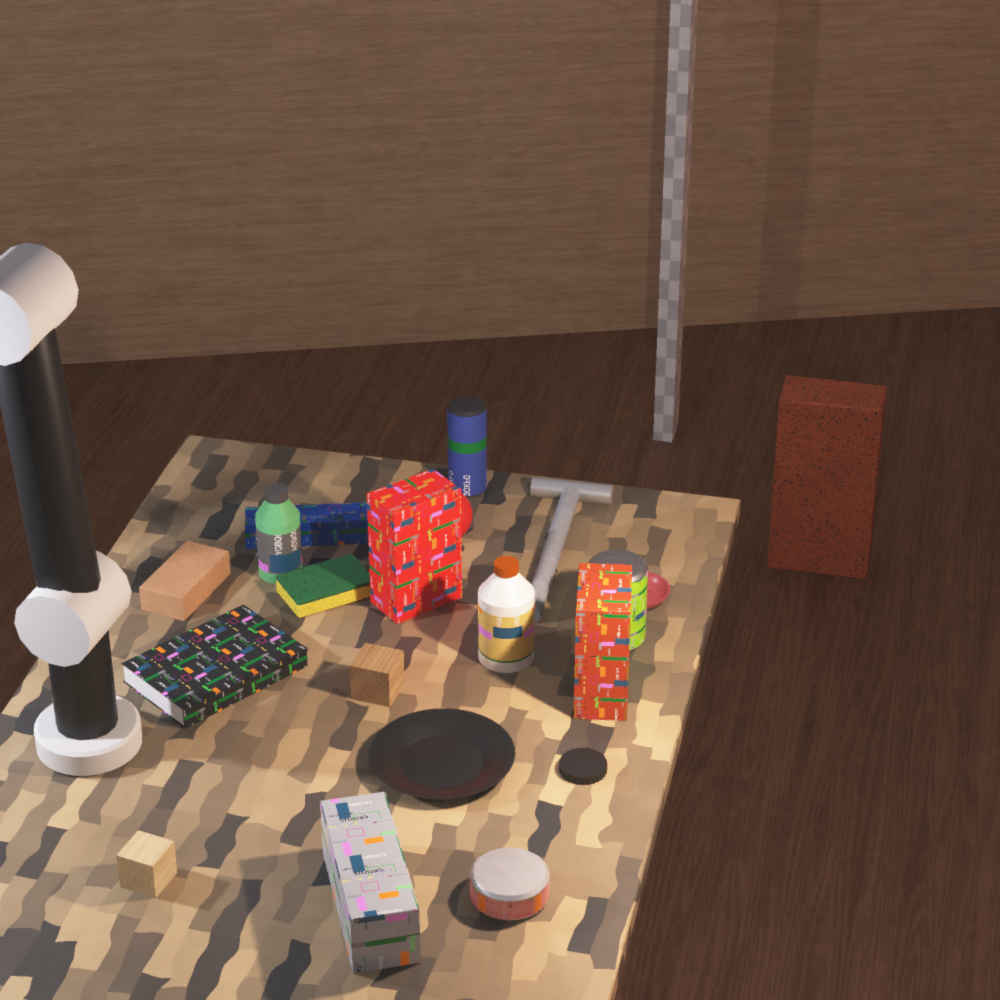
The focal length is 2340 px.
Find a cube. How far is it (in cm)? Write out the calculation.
Pixel: (377, 674)
Opposite edges: (371, 702), (383, 646)
Apparent size = sqrt((383 - 371)^2 + (702 - 646)^2) = 57 px
Real size ≈ 6.8 cm
Depth = focal length * real size / apparent size = 2340 * 6.8 / 57 = 279.2 cm
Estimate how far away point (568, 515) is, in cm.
312.0
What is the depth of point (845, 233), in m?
5.48
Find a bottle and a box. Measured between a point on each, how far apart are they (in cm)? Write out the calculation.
Bottle: pixel (506, 618), depth ≈ 281.5 cm
Box: pixel (602, 641), depth ≈ 271.7 cm
Gap in the image plane ≈ 11.3 cm
Depth gap = 281.5 - 271.7 = 9.8 cm
Straight-line distance = sqrt(gap in the image plane^2 + depth gap^2) = sqrt(11.3^2 + 9.8^2) = 15.0 cm
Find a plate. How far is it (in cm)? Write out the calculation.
Pixel: (442, 753)
Opposite edges: (369, 754), (514, 754)
Apparent size = 514 - 369 = 145 px
Real size ≈ 16.7 cm
Depth = focal length * real size / apparent size = 2340 * 16.7 / 145 = 269.5 cm
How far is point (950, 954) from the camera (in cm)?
373.8
